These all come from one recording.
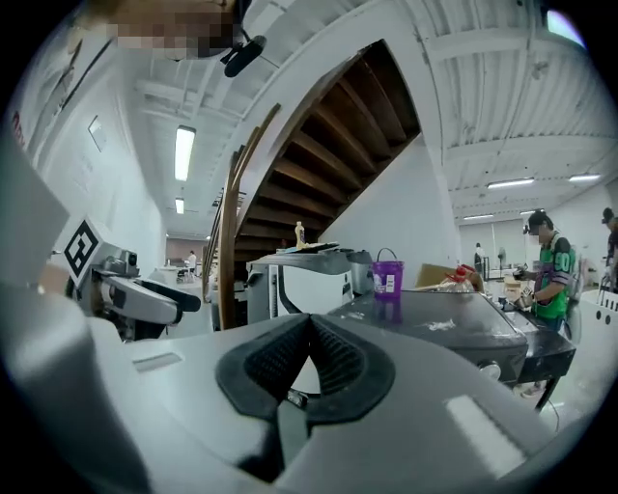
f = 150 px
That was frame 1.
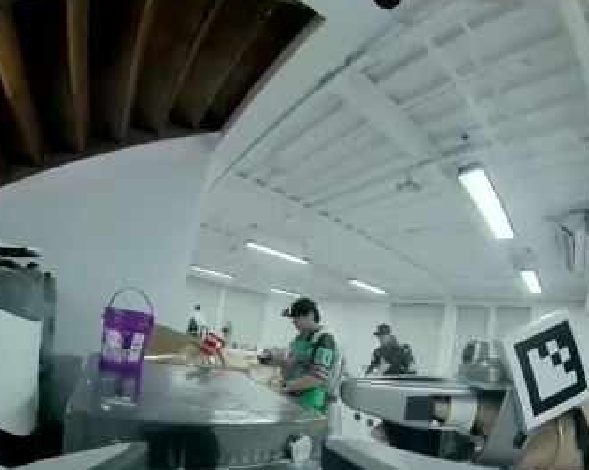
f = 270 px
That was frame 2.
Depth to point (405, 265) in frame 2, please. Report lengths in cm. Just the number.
472
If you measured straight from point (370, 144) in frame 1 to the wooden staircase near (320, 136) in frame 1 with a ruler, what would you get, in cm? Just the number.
65
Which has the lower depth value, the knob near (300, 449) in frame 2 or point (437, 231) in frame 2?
knob near (300, 449) in frame 2
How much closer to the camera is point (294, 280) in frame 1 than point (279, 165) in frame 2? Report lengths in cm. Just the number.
201
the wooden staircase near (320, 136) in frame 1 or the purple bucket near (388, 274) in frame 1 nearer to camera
purple bucket
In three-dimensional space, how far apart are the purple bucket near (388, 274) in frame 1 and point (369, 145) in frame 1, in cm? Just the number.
147
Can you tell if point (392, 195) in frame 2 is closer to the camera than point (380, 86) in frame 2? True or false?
false
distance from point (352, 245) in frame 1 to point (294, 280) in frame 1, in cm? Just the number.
134
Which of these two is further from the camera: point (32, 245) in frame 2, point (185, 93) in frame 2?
point (185, 93) in frame 2
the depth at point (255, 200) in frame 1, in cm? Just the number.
128
